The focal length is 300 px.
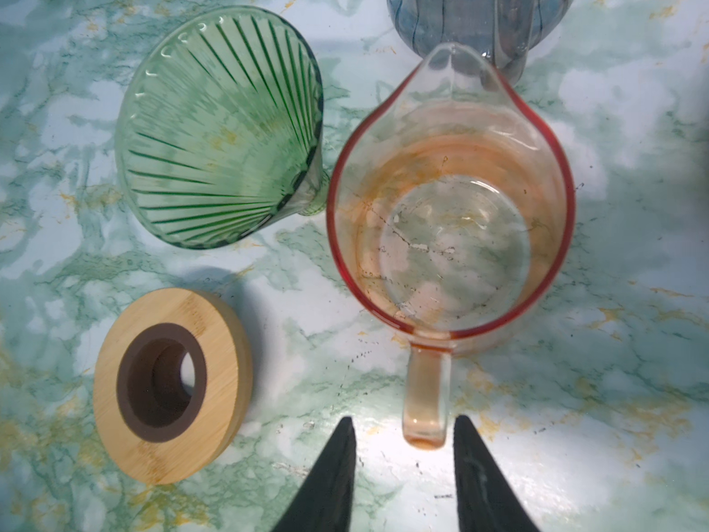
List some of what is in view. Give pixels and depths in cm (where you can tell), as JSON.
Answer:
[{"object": "orange jug", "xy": [452, 208], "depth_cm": 17.1}, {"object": "green dripper", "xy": [222, 128], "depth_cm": 16.7}, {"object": "wooden ring", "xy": [170, 386]}]

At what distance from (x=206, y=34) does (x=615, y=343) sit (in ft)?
0.771

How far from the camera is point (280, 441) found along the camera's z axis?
19.2cm

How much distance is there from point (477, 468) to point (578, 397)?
111mm

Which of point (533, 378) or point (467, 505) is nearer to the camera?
point (467, 505)

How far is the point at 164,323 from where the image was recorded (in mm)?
196

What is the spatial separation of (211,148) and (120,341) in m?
0.124

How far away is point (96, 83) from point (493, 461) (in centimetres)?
37.4

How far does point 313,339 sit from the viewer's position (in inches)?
7.56

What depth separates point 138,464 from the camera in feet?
0.625

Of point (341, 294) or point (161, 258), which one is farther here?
point (161, 258)

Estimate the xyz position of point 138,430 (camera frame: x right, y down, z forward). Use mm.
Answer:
(-117, 85, 192)

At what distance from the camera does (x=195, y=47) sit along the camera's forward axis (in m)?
0.145

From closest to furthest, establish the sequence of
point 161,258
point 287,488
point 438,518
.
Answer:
point 438,518
point 287,488
point 161,258

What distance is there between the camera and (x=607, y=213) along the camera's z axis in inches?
5.55

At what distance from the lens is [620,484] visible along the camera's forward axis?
0.419 feet

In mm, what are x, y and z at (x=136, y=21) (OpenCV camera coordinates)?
(-177, -190, 280)

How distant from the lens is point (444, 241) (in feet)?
0.559
